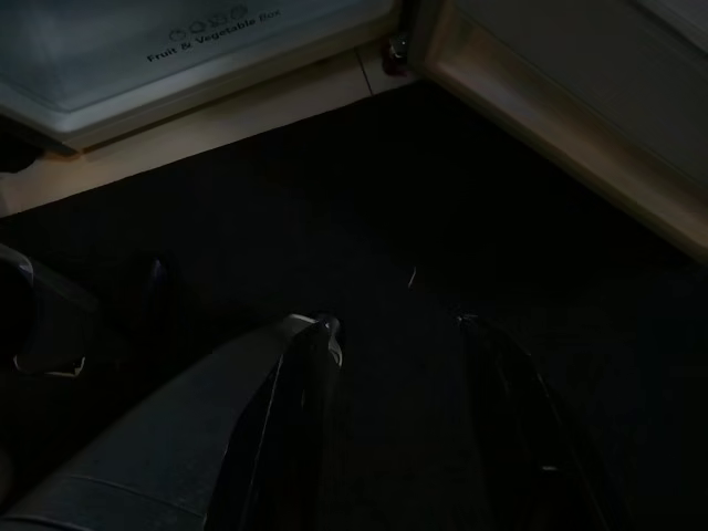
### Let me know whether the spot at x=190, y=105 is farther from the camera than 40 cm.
Yes.

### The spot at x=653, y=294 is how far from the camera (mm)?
582 mm.

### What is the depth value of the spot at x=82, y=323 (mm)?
434 mm.

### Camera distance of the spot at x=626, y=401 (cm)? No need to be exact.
58 cm.

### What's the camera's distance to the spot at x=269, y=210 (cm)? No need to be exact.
62 cm.

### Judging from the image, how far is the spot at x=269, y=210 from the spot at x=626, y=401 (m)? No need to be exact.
0.53 m.

